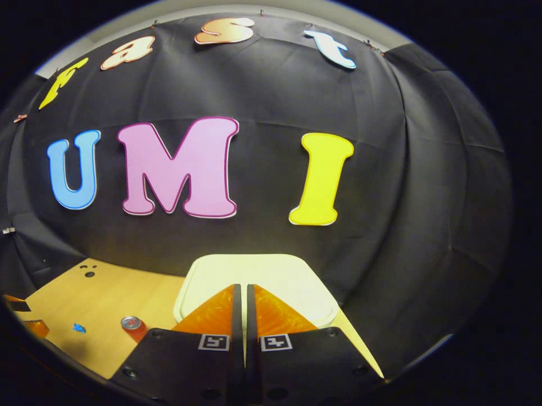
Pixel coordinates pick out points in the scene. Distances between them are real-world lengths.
How far apart, point to point, are the spot at (165, 327) and the spot at (153, 158)?
Answer:
approx 21.9 inches
Along the viewing direction, how far away is the spot at (213, 168)?
Answer:
17.3 inches or so.
What's the depth to the spot at (226, 222)?
Answer:
19.7 inches.
Is the spot at (259, 247) nearer the camera than the spot at (153, 158) is?
Answer:
Nope.
